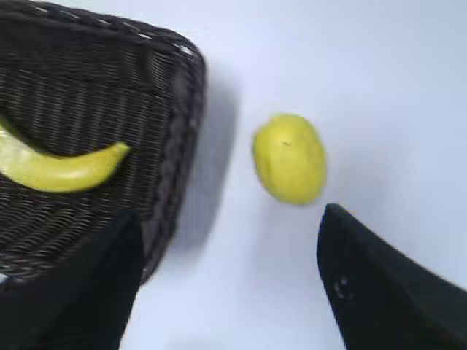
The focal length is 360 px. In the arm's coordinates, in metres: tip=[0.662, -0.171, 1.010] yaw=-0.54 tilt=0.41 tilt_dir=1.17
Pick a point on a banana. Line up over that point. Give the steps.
Banana: at (31, 168)
Going straight down, the gripper lands at: (241, 184)
Offset right in the image ~ -0.185 m
Offset up in the image ~ 0.016 m
Image right, in the arm's axes = (cos(yaw), sin(yaw)) = (cos(-0.54), sin(-0.54)) = (0.858, -0.514)
Image up, in the arm's axes = (-sin(yaw), cos(yaw)) = (0.514, 0.858)
Move = offset right * image right + offset up * image up = -0.185 * (0.858, -0.514) + 0.016 * (0.514, 0.858) = (-0.151, 0.109) m
New position = tip + move = (0.662, -0.171) + (-0.151, 0.109) = (0.511, -0.062) m
Length of the move = sqrt((-0.151)**2 + 0.109**2) = 0.186 m
Lined up to begin with (within 0.02 m)? 0.186 >= 0.02, so no
